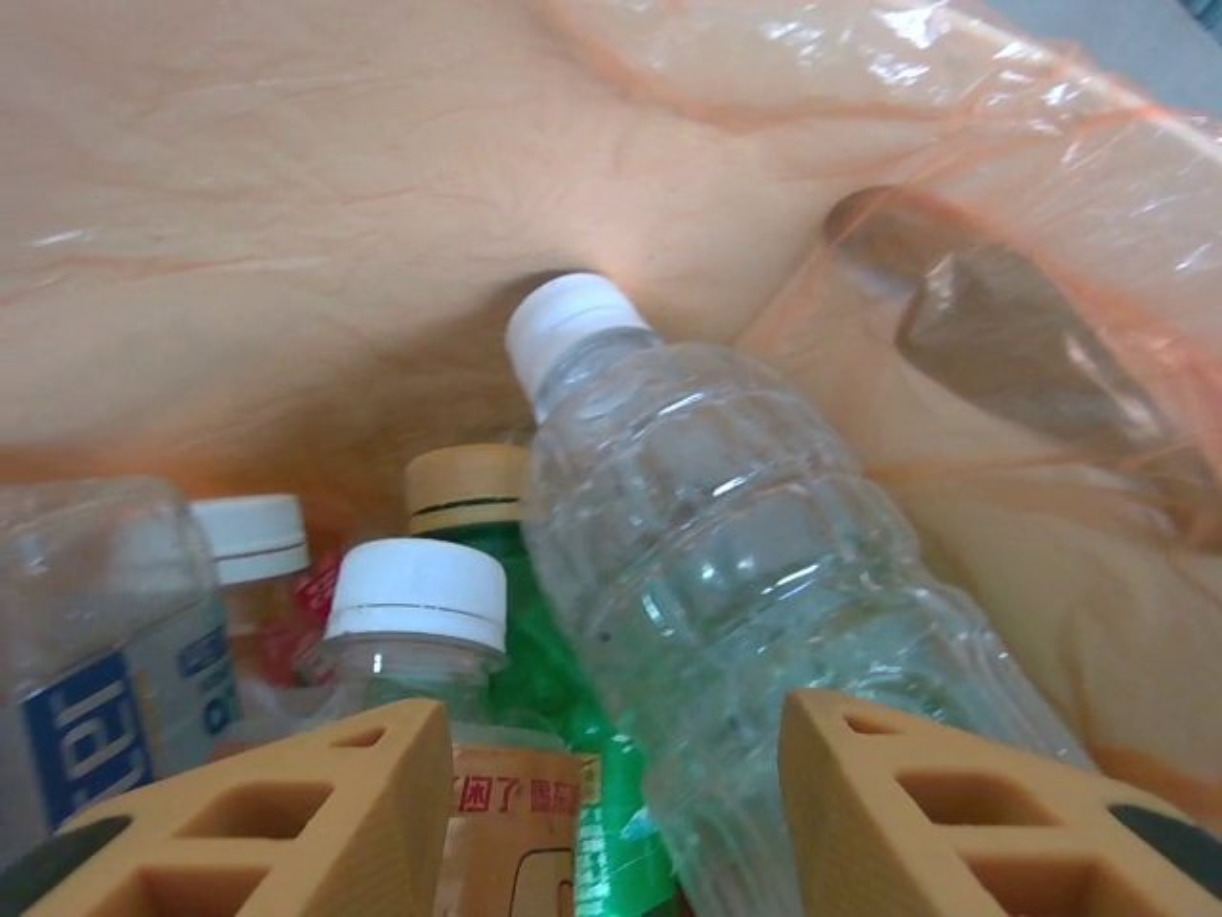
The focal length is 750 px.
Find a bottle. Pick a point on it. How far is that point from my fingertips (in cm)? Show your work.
Where the fingertips would meet: at (609, 725), depth: about 9.4 cm
Bottle: at (722, 564), depth: about 10.4 cm
Forward = object depth - fingertip depth = 10.4 - 9.4 = 1.0 cm
Right of the fingertips: about 1.6 cm
Down from the fingertips: about -1.9 cm
Distance = sqrt(forward^2 + right^2 + down^2) = sqrt(1.0^2 + 1.6^2 + (-1.9)^2) = 2.7 cm
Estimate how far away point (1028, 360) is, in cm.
12.8
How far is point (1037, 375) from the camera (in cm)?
12.8
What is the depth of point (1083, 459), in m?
0.135
